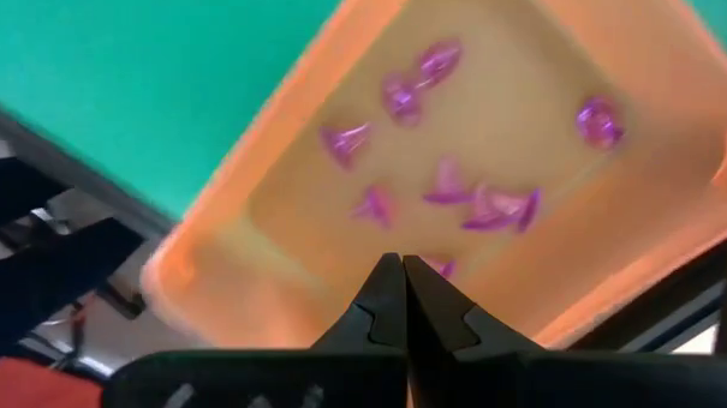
between point (201, 333) and point (649, 59) which is further from camera
Use a full sentence.
Answer: Between point (649, 59) and point (201, 333), the one that lies farther from the camera is point (201, 333).
Where along the depth axis is point (441, 300), counting from the camera? No need to be exact. Use a full sentence.
Answer: Along the camera's viewing axis, point (441, 300) is 76 mm out.
What depth does the camera see point (659, 335) at? No need to be exact. Use a full sentence.
Answer: Relative to the camera, point (659, 335) sits at a depth of 183 mm.
Distance of point (655, 243) from camera < 300 mm?
Answer: Yes.
What is the distance between the camera and point (222, 271)? No need to be exact. Use a full sentence.
Answer: Point (222, 271) lies at roughly 186 mm from the camera.
From this vantage point, how far off is point (464, 81)? No need to be exact. Use a full sentence.
Answer: Looking through the camera, point (464, 81) is about 161 mm away.
Work out how far point (649, 59) is from point (655, 243). No need to be exact. Use a full sentence.
Answer: The distance of point (649, 59) from point (655, 243) is about 63 mm.
Measure the straight-line distance from point (441, 300) to point (201, 333). No need to be exact. Use a full sentence.
Answer: distance from point (441, 300) to point (201, 333) is roughly 117 mm
